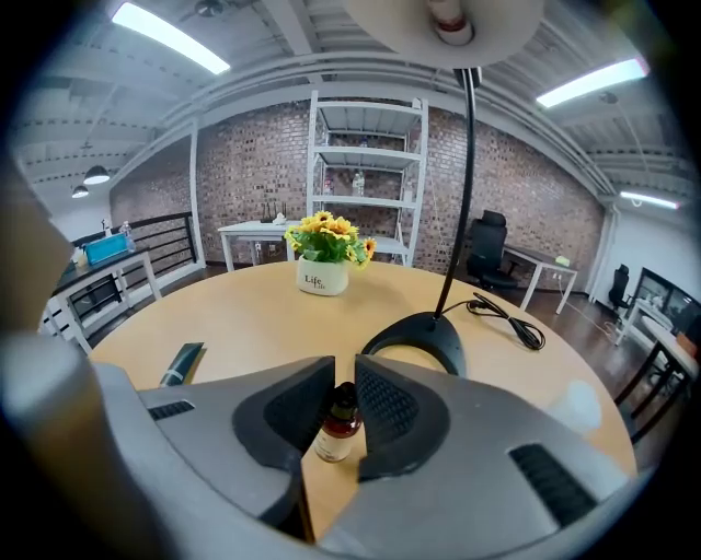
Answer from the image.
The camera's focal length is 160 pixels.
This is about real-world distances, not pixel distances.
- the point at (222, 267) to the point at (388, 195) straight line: 286 centimeters
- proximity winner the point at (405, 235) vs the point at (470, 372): the point at (470, 372)
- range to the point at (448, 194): 180 centimeters
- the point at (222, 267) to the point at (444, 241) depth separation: 45 centimeters
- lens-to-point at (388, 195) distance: 189 centimeters
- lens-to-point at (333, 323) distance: 29 centimeters
